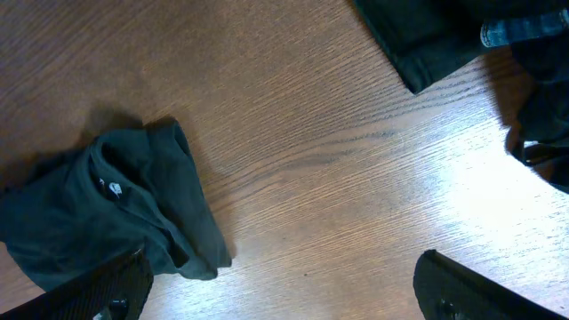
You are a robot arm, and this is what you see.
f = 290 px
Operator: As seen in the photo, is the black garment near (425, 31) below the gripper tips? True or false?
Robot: False.
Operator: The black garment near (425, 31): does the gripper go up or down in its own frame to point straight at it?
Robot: In the gripper's own frame, the vertical direction toward the black garment near (425, 31) is up.
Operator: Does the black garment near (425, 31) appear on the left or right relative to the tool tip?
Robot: Right for the black garment near (425, 31).
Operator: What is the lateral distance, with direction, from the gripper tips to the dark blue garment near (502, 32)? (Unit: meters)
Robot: For the dark blue garment near (502, 32): 0.115 m right.
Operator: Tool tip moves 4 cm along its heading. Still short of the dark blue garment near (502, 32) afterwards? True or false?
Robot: True
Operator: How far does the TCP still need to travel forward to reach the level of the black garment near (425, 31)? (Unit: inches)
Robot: 5.3 in in the pointing direction.
